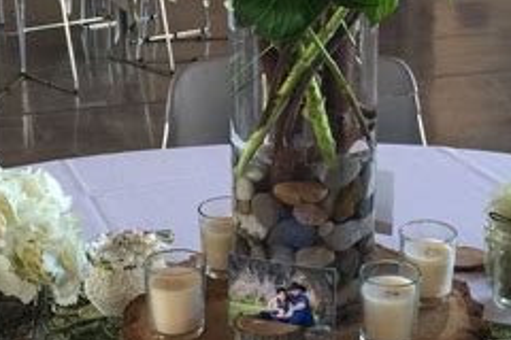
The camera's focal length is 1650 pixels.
(1) Tell me the distance from the camera to the tall glass cylinder vase at (307,145). [centimetres] Use a full sentence.
Solution: The tall glass cylinder vase at (307,145) sits 133cm from the camera.
(2) Could you estimate how far the small framed photo at (284,294) is from the camera in centimetres? Use a full sentence.
Solution: The small framed photo at (284,294) appears at a camera distance of 133cm.
(3) Distance of pixel (352,1) from the lens in centimetres? Use a full sentence.
Solution: The camera is separated from pixel (352,1) by 129cm.
